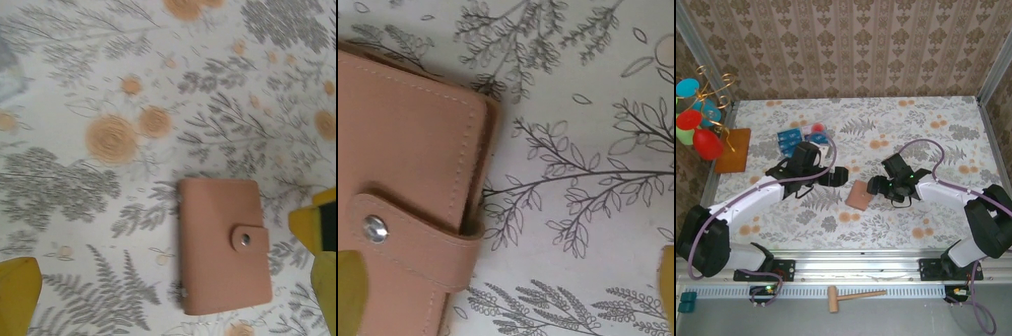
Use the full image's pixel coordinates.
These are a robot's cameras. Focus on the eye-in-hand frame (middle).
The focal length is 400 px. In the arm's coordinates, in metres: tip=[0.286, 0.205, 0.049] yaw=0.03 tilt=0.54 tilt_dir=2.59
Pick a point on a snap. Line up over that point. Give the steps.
Snap: at (374, 227)
Where the gripper would land: (562, 213)
Offset right in the picture: about -0.055 m
Offset up in the picture: about -0.004 m
Picture right, in the arm's axes = (cos(yaw), sin(yaw)) = (cos(0.03), sin(0.03)) = (1.000, 0.030)
Picture up, in the arm's axes = (-sin(yaw), cos(yaw)) = (-0.030, 1.000)
Move = offset right * picture right + offset up * picture up = -0.055 * (1.000, 0.030) + (-0.004) * (-0.030, 1.000) = (-0.055, -0.006) m
Target = tip + move = (0.286, 0.205) + (-0.055, -0.006) = (0.231, 0.199) m
Distance to move = sqrt((-0.055)^2 + (-0.006)^2) = 0.055 m
Lined up before moving (within 0.02 m)? 0.055 >= 0.02, so no
